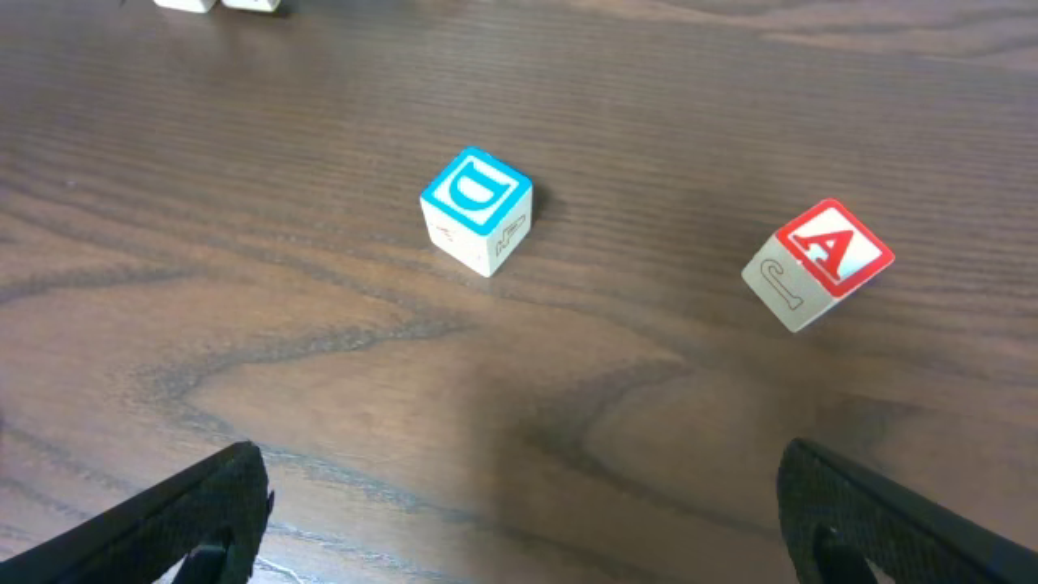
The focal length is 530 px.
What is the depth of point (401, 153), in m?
0.226
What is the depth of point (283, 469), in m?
0.170
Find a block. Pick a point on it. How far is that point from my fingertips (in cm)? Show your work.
Where the fingertips would meet: pixel (513, 483), depth ≈ 9.5 cm
Block: pixel (823, 253), depth ≈ 17.2 cm
Forward = object depth - fingertip depth = 17.2 - 9.5 = 7.7 cm
Right of the fingertips ≈ 10.2 cm
Down from the fingertips ≈ -4.7 cm
Straight-line distance = √(forward² + right² + down²) = √(7.7² + 10.2² + (-4.7)²) = 13.6 cm
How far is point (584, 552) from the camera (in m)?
0.159
